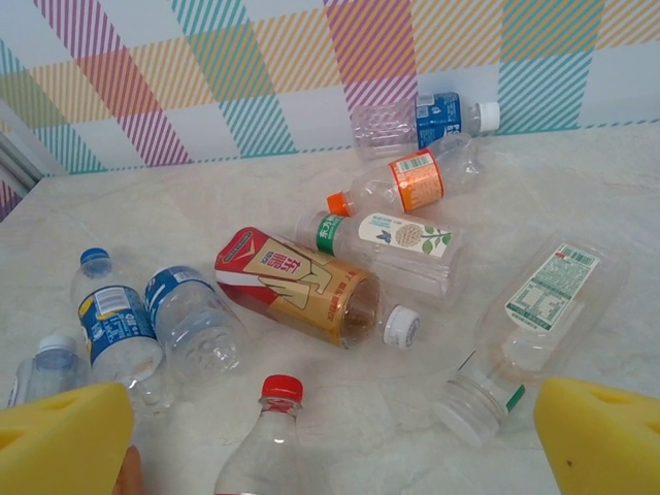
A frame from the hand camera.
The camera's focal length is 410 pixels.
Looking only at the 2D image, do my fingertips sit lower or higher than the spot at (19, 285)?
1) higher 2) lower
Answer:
2
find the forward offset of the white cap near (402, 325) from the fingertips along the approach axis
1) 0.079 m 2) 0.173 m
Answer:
2
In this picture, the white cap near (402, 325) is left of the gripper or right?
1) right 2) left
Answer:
1
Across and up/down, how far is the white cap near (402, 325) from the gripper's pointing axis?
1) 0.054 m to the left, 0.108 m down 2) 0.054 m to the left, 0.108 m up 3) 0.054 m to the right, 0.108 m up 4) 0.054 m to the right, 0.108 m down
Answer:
4
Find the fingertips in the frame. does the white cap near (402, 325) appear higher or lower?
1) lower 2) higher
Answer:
2
